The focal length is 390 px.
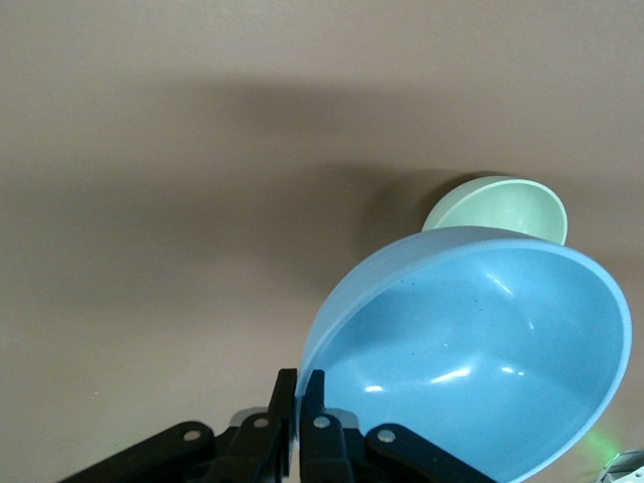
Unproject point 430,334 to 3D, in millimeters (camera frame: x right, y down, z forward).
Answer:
(49, 42, 183)

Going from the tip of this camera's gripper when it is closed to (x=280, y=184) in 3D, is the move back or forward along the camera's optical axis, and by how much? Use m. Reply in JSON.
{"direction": "forward", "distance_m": 0.176}

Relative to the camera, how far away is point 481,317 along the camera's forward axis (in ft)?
0.59

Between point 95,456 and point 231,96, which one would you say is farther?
point 95,456

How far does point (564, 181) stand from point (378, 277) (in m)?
0.35

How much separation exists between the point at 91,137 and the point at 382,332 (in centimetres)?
26.8

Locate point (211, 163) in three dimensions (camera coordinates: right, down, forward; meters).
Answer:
(-0.094, -0.068, 0.322)

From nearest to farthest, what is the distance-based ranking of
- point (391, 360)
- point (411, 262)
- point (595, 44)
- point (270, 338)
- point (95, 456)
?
point (411, 262) → point (391, 360) → point (595, 44) → point (270, 338) → point (95, 456)

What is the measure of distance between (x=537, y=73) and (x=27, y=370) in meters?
0.56

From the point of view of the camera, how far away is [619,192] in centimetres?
40.2

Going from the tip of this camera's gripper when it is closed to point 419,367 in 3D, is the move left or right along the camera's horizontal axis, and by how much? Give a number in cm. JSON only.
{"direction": "right", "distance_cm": 5.5}

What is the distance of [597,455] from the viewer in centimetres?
67.5

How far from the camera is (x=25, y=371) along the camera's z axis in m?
0.39

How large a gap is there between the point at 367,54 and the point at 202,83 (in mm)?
128

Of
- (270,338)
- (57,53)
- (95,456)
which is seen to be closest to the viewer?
(57,53)

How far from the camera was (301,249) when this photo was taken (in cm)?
37.5

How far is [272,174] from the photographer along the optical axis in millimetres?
335

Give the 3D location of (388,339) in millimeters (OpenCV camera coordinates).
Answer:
(29, 43, 180)

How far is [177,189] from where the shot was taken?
328mm

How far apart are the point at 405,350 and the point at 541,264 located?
7.1 cm

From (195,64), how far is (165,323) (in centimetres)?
24.6

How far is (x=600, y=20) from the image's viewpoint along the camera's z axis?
0.32 metres

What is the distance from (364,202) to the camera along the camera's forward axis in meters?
0.36

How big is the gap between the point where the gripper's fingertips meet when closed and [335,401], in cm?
1.9

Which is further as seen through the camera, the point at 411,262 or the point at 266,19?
the point at 266,19

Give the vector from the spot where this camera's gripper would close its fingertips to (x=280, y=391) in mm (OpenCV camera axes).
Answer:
(-6, -10, -24)

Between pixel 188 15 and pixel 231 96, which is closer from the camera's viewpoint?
pixel 188 15
